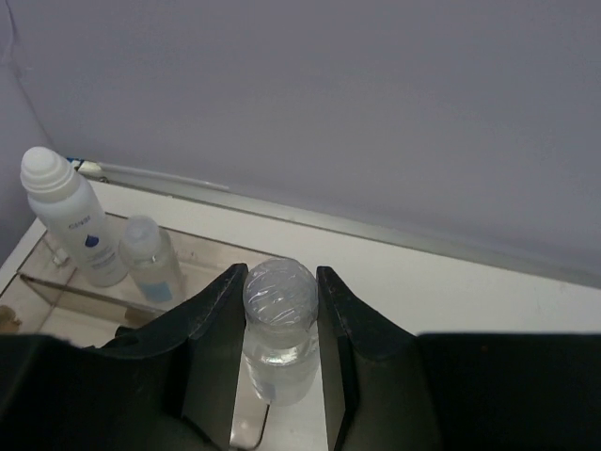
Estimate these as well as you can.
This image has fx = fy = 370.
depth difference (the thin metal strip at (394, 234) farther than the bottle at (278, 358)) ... 12.4 inches.
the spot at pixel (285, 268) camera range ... 5.4 inches.
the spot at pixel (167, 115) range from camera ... 15.1 inches.
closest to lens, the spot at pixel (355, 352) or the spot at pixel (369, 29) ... The spot at pixel (355, 352).
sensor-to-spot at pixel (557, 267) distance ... 18.2 inches.
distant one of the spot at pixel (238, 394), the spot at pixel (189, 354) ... The spot at pixel (238, 394).
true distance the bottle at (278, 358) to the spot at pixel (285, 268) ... 1.4 inches.
